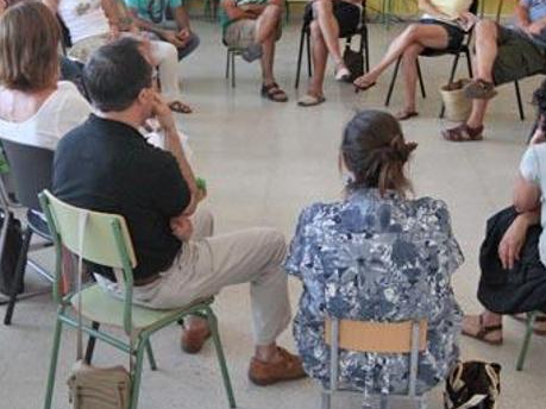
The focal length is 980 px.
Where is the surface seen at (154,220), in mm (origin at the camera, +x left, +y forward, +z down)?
(295, 2455, 40)

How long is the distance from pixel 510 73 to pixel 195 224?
3255 millimetres

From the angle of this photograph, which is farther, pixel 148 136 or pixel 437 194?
pixel 437 194

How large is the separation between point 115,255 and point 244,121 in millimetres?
3386

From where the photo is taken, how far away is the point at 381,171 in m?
2.29

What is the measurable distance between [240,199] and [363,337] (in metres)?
2.19

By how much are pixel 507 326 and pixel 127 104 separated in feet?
5.08

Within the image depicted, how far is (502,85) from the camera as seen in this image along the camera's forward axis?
609 centimetres

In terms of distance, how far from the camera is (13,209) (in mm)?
3254

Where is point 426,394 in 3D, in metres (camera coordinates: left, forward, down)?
(-0.37, 2.36, 0.46)

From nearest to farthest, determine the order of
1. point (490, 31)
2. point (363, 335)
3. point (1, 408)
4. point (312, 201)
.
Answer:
point (363, 335), point (1, 408), point (312, 201), point (490, 31)

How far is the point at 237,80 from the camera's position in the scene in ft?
22.1

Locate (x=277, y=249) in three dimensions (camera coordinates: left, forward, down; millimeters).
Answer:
(-14, 2745, 124)

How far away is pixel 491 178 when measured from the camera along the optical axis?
476cm

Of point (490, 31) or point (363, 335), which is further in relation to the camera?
point (490, 31)

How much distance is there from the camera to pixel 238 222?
162 inches

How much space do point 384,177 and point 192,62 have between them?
515 cm

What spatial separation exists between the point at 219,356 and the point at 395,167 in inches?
30.3

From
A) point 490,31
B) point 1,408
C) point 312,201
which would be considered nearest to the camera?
point 1,408

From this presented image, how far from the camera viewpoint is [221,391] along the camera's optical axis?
9.37 feet

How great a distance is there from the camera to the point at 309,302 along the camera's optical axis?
7.80 ft

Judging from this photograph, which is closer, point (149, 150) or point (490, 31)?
point (149, 150)

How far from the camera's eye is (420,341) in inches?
89.4
